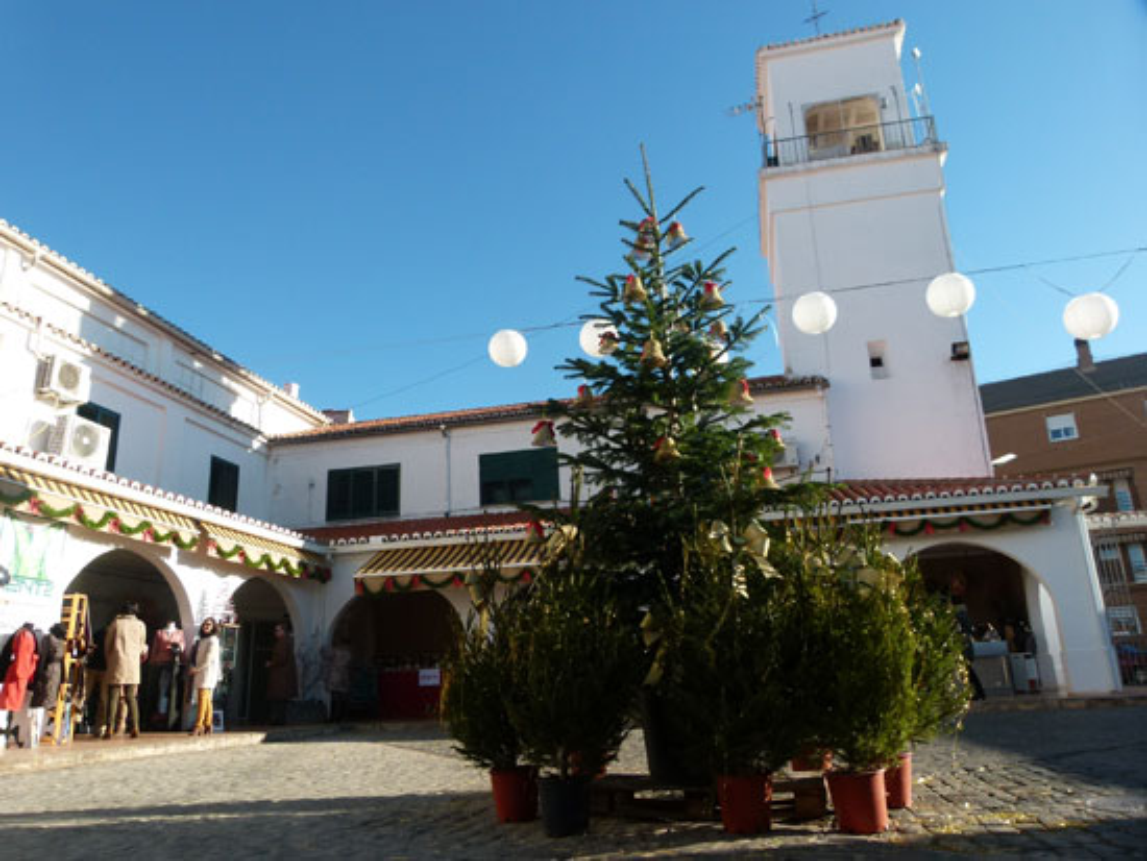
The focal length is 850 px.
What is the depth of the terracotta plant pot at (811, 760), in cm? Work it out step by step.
Endpoints: (790, 761), (831, 762)
Actual size ≈ 30.6 cm
Size in the image = √((831 − 790)² + (762 − 761)²) = 41 px
Distance from the camera = focal length × actual size / size in the image = 850 × 30.6 / 41 = 634.4 cm
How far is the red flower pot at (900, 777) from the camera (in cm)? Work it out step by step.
Endpoints: (902, 754), (902, 809)
Actual size ≈ 37.2 cm
Size in the image = 809 − 754 = 55 px
Distance from the camera = focal length × actual size / size in the image = 850 × 37.2 / 55 = 574.9 cm
